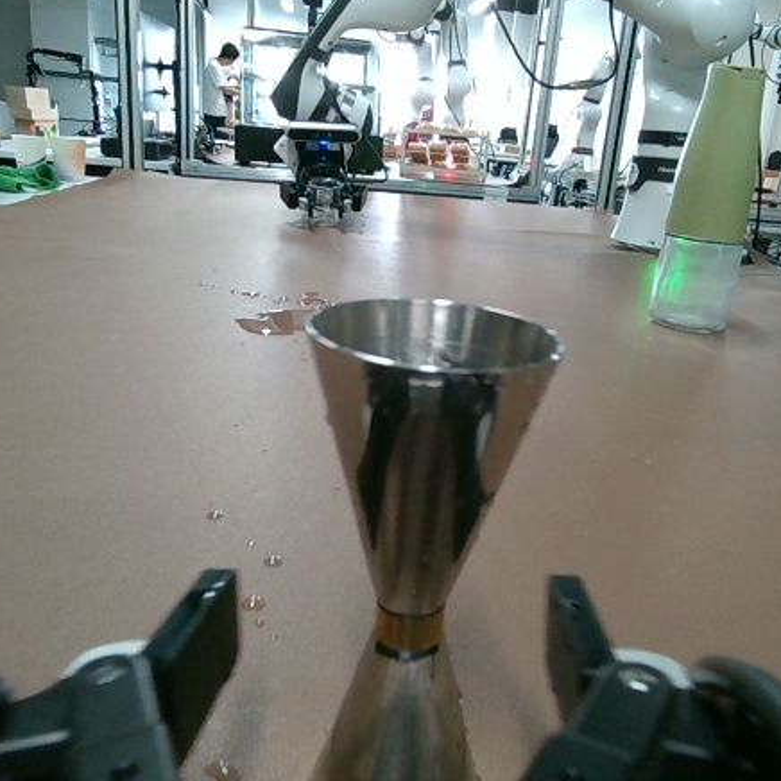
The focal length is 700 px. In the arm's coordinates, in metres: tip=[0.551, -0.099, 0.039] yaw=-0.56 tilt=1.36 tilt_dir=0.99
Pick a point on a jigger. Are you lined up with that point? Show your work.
Jigger: pixel (430, 459)
Spot straight below the gripper: (391, 621)
Gap right in the picture ≈ 0.006 m
Gap up in the picture ≈ -0.036 m (measured parallel to the ground, though from here the point appears above the landing spot)
Picture right, in the arm's axes = (cos(yaw), sin(yaw)) = (cos(-0.56), sin(-0.56)) = (0.847, -0.531)
Picture up, in the arm's axes = (-sin(yaw), cos(yaw)) = (0.531, 0.847)
Move = gap right · picture right + gap up · picture up = 0.006 · (0.847, -0.531) + (-0.036) · (0.531, 0.847) = (-0.014, -0.034) m
Target = tip + move = (0.551, -0.099) + (-0.014, -0.034) = (0.537, -0.133) m
Distance to move = √((-0.014)² + (-0.034)²) = 0.037 m
Lined up (within 0.02 m)? 0.037 ≥ 0.02, so no
